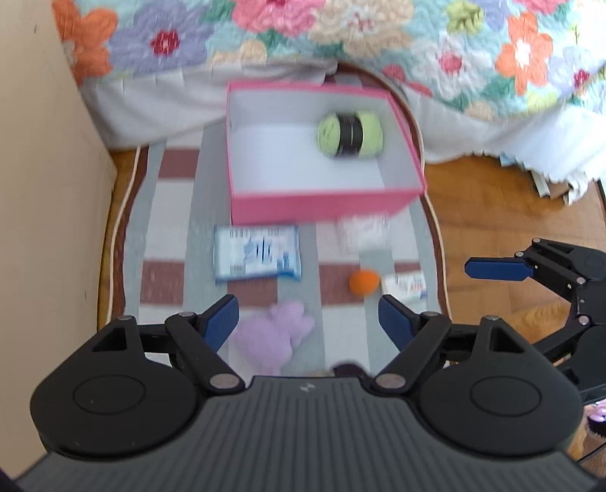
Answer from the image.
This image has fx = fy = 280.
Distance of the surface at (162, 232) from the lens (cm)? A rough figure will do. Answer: 39 centimetres
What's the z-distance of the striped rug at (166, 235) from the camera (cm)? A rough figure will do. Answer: 39 centimetres
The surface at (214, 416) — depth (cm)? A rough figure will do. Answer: 5 centimetres
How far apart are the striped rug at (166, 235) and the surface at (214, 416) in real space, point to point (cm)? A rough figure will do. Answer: 39 centimetres
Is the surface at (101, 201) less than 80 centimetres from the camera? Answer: yep
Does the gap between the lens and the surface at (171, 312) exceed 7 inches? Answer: yep
